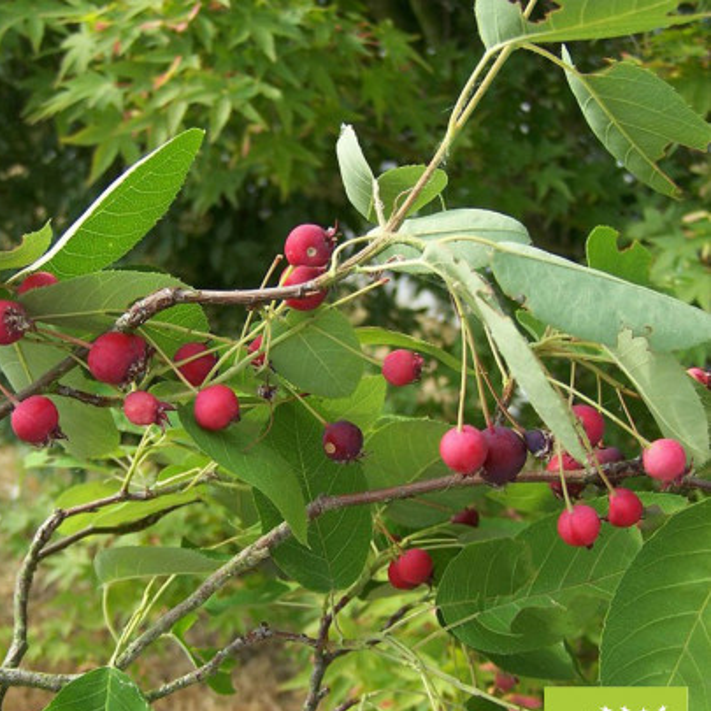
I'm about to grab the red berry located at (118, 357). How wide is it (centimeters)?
1.0
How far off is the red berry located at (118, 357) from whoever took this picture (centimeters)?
32.7
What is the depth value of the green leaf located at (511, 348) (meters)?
0.285
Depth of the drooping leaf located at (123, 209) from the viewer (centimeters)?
33.5
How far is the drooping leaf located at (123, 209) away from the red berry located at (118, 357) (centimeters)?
3.1
